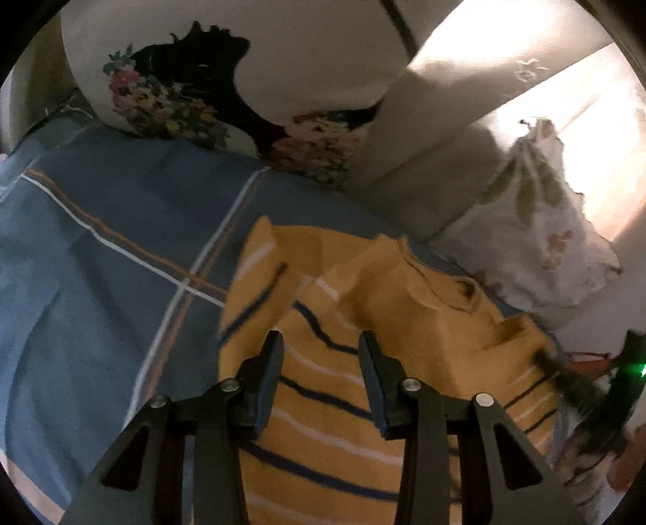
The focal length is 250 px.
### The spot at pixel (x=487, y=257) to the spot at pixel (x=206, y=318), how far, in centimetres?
35.6 cm.

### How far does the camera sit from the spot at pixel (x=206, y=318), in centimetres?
13.3 cm.

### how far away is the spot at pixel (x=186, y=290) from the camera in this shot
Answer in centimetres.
13.5 cm.

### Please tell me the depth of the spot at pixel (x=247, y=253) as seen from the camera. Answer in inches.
5.9 in.

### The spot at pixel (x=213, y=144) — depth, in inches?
7.4 in.

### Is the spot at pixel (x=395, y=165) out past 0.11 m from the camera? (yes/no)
Yes.

